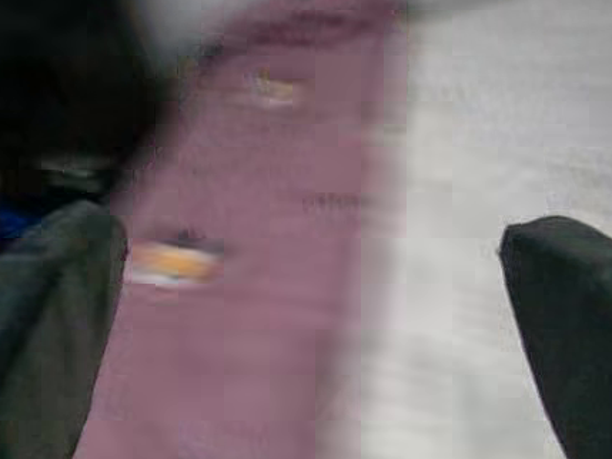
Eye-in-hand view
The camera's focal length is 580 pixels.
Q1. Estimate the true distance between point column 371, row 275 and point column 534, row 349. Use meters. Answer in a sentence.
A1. The actual distance between point column 371, row 275 and point column 534, row 349 is close to 0.521 m.

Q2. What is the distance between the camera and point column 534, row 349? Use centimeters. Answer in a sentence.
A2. The distance between the lens and point column 534, row 349 is 9.7 cm.

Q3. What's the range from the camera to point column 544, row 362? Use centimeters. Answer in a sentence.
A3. The estimated depth of point column 544, row 362 from the camera is 9.3 cm.

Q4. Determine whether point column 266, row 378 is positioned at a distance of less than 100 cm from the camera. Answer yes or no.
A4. yes

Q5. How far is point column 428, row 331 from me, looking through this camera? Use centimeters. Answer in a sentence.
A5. Point column 428, row 331 appears at a camera distance of 55.8 cm.

